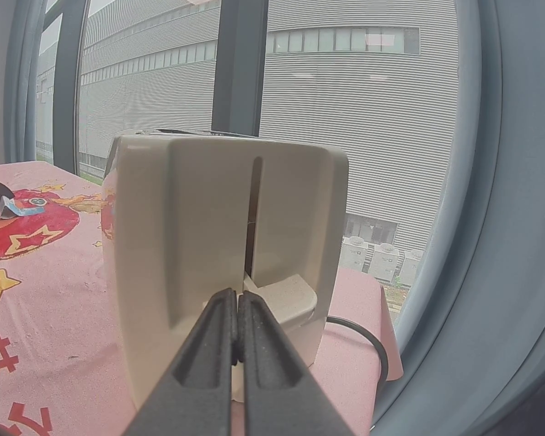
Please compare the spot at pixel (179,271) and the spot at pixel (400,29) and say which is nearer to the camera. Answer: spot at pixel (179,271)
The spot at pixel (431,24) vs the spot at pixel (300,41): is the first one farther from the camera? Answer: no
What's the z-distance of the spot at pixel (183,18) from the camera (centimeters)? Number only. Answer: 67.5
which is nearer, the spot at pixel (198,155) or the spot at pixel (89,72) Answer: spot at pixel (198,155)
